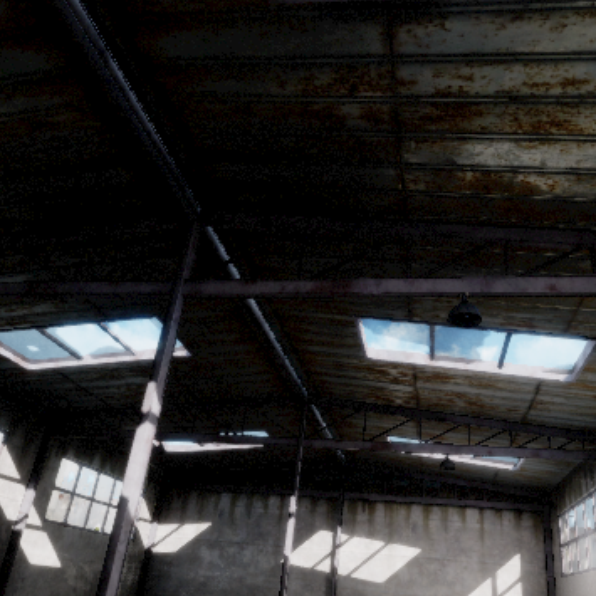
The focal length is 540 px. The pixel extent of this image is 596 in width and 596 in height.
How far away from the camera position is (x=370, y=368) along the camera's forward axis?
12.6 metres

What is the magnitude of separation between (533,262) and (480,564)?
15.4m

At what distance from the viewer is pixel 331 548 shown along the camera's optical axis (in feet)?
66.0

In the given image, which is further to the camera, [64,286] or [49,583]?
[49,583]

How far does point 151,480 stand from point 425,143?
2005 centimetres

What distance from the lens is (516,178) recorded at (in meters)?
6.52

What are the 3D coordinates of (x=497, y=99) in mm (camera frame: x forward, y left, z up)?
(5697, -2084, 2004)

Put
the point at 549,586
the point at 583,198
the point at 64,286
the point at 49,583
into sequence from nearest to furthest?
the point at 583,198 < the point at 64,286 < the point at 49,583 < the point at 549,586

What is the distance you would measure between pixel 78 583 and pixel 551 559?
16.6 meters

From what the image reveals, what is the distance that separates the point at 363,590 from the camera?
62.5 feet

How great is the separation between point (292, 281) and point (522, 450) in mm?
9050

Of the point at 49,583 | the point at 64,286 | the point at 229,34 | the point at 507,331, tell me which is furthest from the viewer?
the point at 49,583

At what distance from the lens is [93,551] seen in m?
18.4

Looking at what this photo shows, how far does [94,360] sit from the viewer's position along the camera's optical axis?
536 inches

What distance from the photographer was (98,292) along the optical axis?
8223 millimetres

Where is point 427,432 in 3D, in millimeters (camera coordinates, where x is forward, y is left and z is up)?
(15883, -4009, -4178)

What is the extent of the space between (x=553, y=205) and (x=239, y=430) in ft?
45.5

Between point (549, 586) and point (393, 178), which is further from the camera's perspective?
point (549, 586)

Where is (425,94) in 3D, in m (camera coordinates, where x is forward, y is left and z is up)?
(5.88, -1.37, 2.09)

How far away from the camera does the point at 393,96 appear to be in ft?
19.7

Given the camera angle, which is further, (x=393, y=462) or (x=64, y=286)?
(x=393, y=462)

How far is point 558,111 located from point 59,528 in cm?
1780

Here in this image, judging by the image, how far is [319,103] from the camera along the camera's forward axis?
20.7 feet
